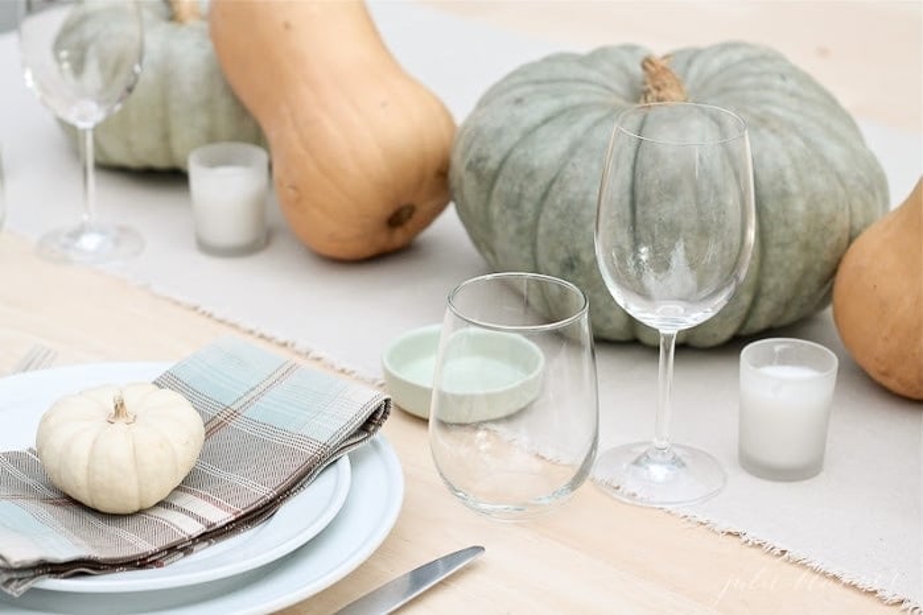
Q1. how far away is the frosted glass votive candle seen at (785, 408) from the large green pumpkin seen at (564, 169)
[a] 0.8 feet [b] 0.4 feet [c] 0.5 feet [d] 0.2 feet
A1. [a] 0.8 feet

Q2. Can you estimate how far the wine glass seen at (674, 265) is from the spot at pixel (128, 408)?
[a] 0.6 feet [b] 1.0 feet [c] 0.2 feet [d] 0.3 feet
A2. [b] 1.0 feet

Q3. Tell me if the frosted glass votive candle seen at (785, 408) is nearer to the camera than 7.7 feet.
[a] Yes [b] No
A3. [a] Yes

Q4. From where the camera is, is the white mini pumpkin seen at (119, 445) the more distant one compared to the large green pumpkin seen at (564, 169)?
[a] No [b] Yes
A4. [a] No

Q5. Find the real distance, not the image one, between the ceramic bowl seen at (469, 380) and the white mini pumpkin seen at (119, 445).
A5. 0.6 feet.

